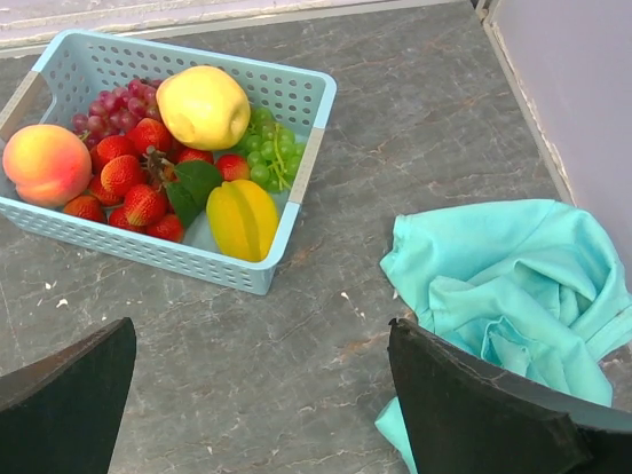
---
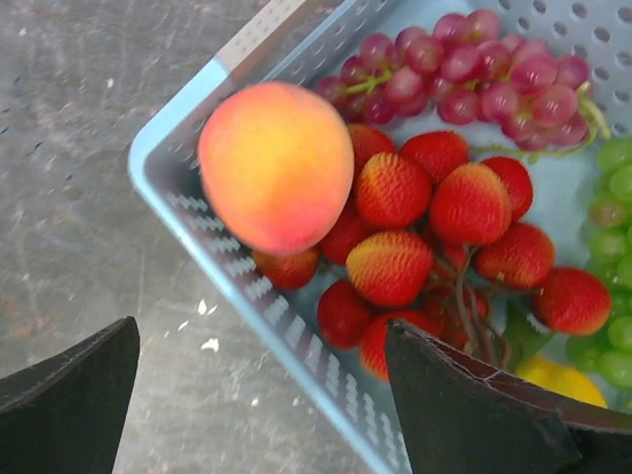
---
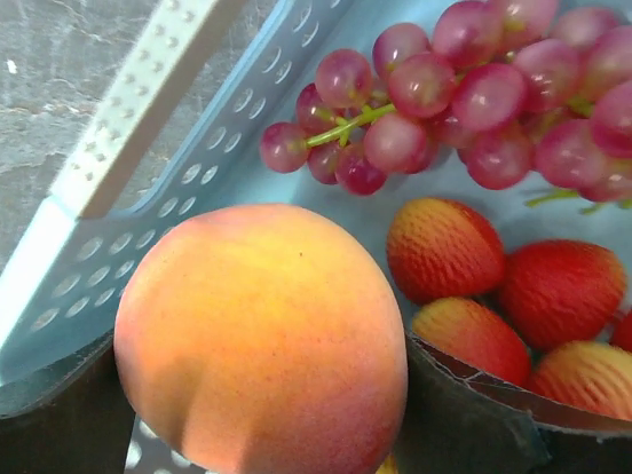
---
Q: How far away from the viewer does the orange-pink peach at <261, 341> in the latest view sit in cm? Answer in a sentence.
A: The depth at the orange-pink peach at <261, 341> in the latest view is 9.2 cm.
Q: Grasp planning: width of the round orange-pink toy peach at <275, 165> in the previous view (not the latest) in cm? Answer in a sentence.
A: To fit around the round orange-pink toy peach at <275, 165> in the previous view (not the latest), the fingers should spread 7.3 cm.
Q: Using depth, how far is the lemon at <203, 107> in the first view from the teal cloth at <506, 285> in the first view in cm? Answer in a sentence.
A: Going straight from the lemon at <203, 107> in the first view to the teal cloth at <506, 285> in the first view covers 29.2 cm.
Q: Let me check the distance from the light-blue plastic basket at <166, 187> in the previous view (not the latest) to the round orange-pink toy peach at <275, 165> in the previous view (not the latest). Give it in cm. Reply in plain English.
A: Straight-line distance, the light-blue plastic basket at <166, 187> in the previous view (not the latest) to the round orange-pink toy peach at <275, 165> in the previous view (not the latest): 6.0 cm.
